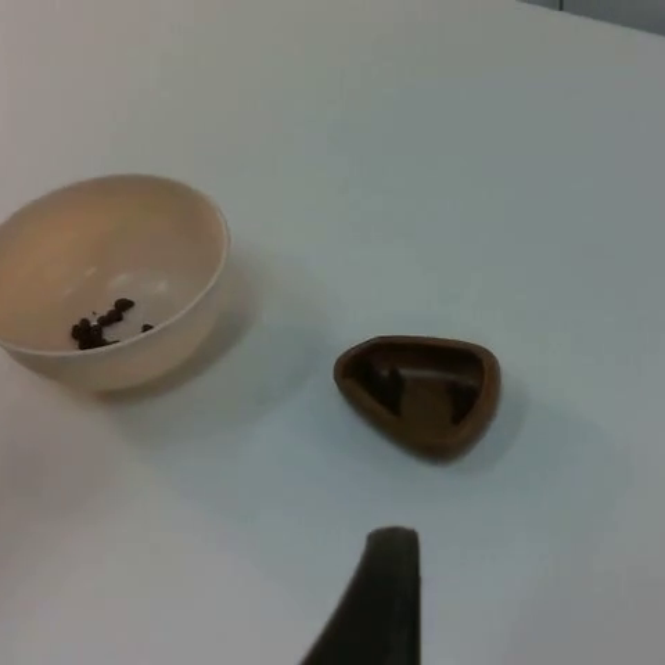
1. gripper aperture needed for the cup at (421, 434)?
89 millimetres
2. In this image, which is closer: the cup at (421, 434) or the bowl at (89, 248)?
the cup
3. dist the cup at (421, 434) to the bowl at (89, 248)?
250 millimetres
